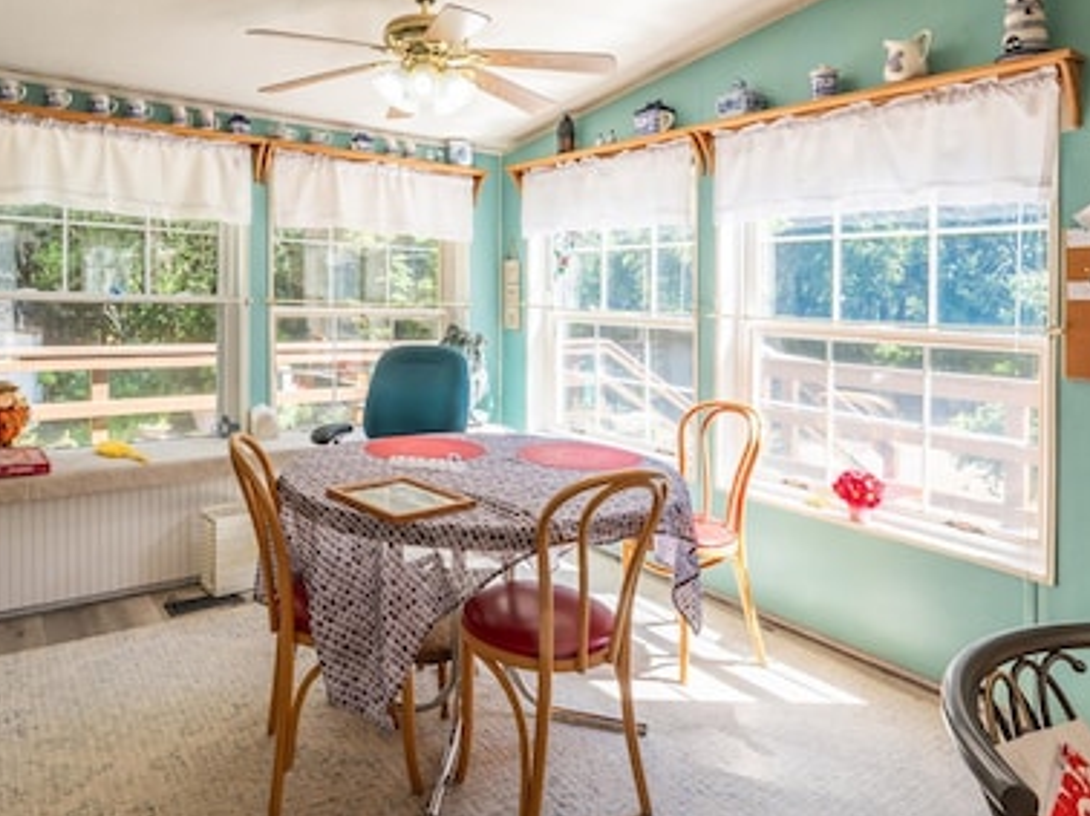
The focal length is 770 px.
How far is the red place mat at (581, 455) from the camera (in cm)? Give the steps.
Opposite edges: (520, 449), (643, 463)
Actual size ≈ 40.7 cm
Apparent size = √((643 − 520)² + (463 − 449)²) = 124 px
Distance from the camera = focal length × actual size ÷ apparent size = 770 × 40.7 ÷ 124 = 252.7 cm
